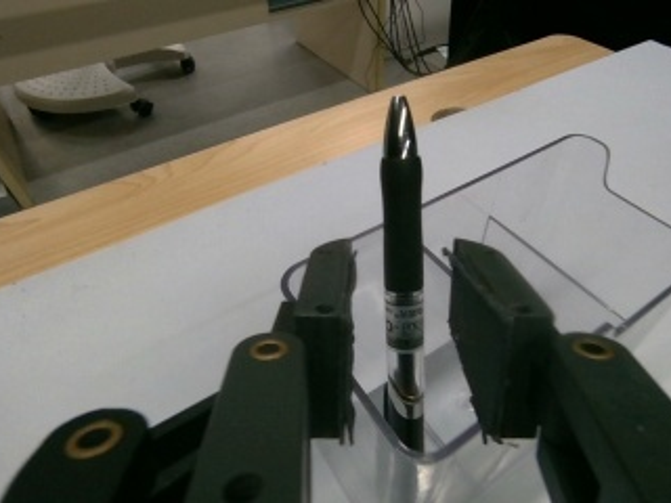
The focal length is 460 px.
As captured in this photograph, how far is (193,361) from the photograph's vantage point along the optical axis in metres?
0.221

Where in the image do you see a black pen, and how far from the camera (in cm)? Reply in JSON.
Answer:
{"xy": [403, 210], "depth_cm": 10.3}

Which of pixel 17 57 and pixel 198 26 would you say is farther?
pixel 198 26

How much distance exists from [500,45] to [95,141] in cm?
132.4

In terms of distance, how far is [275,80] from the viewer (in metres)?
1.772

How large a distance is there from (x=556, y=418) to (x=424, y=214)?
0.088m

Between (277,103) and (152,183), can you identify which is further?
(277,103)

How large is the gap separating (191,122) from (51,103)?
1.429ft

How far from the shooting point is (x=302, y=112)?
1606mm

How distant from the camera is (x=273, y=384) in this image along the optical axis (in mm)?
62

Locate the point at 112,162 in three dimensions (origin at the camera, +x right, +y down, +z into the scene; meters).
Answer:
(-0.683, -0.273, 1.420)

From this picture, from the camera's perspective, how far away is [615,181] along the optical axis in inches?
12.09

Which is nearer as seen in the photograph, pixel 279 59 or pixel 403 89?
pixel 403 89

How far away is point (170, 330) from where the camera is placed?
23.4 centimetres

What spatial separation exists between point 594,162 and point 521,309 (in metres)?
0.119

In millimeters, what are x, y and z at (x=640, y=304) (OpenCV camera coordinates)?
(111, 19, 160)

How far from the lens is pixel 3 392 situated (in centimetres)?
21.4

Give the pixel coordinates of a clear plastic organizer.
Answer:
[644,275]

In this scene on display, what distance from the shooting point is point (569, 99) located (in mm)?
386
